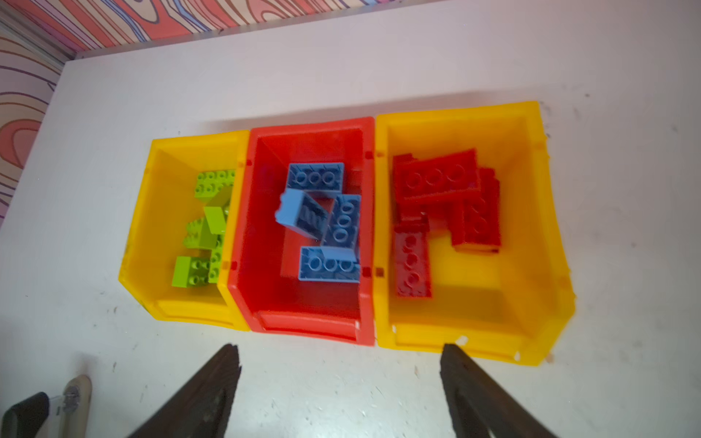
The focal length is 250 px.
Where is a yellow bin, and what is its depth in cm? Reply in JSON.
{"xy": [500, 309], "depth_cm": 21.8}
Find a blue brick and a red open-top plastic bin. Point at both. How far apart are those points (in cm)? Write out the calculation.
Blue brick: pixel (300, 213), depth: about 22.8 cm
Red open-top plastic bin: pixel (286, 143), depth: about 24.0 cm
Gap across the image: about 6.6 cm
Depth gap = 24.0 - 22.8 = 1.2 cm
Straight-line distance = sqrt(gap across the image^2 + depth gap^2) = sqrt(6.6^2 + 1.2^2) = 6.7 cm
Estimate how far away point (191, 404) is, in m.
0.07
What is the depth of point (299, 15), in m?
0.39
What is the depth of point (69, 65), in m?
0.49
